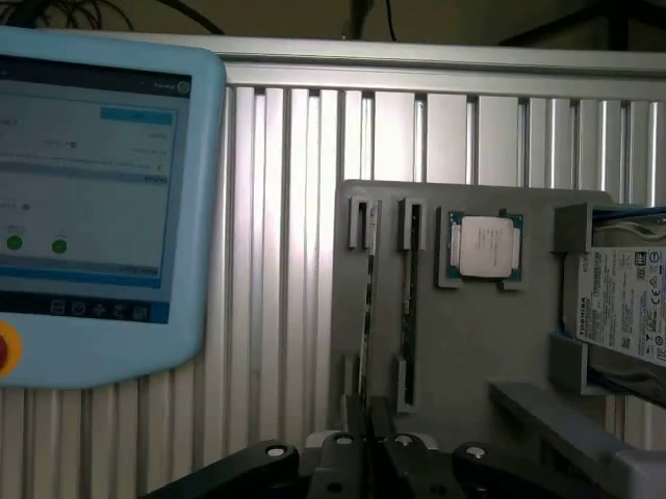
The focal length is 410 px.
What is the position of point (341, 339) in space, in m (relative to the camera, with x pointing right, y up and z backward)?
(0.007, -0.061, -0.296)

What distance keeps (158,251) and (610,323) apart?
0.286 m

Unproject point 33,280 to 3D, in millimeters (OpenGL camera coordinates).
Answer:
(-191, -17, -260)

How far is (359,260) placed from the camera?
297 millimetres

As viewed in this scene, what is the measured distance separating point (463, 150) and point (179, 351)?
0.246m

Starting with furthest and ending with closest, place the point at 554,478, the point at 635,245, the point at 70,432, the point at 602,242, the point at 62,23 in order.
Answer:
the point at 62,23
the point at 70,432
the point at 602,242
the point at 635,245
the point at 554,478

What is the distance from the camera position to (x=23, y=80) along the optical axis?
0.868ft

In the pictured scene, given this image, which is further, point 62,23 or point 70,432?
point 62,23

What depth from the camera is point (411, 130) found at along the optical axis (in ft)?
1.006

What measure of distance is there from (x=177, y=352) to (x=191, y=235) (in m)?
0.076

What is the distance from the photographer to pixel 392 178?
0.305m

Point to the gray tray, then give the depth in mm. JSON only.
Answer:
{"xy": [467, 343], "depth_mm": 299}

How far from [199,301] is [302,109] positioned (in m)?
0.158

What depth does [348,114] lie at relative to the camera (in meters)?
0.305

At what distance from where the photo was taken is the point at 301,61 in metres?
0.307

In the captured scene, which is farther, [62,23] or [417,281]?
[62,23]

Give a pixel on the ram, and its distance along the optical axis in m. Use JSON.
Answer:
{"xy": [365, 300], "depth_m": 0.295}

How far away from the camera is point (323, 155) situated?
0.304m

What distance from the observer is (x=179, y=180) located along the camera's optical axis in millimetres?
268
